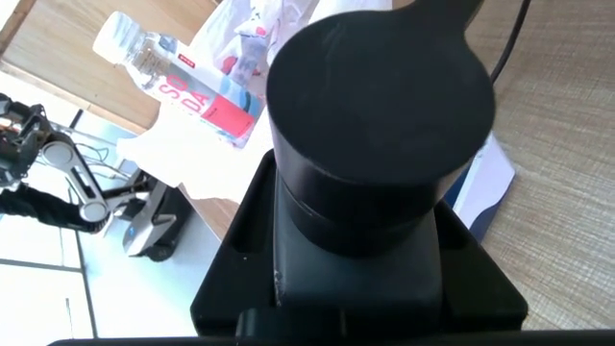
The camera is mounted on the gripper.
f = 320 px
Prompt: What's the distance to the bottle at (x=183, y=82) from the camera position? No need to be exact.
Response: around 28 cm

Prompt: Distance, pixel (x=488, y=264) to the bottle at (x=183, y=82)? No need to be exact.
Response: around 27 cm

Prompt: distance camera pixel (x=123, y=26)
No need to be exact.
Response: around 25 cm

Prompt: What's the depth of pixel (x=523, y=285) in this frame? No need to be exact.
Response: around 18 cm

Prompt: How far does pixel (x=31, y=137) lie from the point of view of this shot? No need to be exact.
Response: around 127 cm

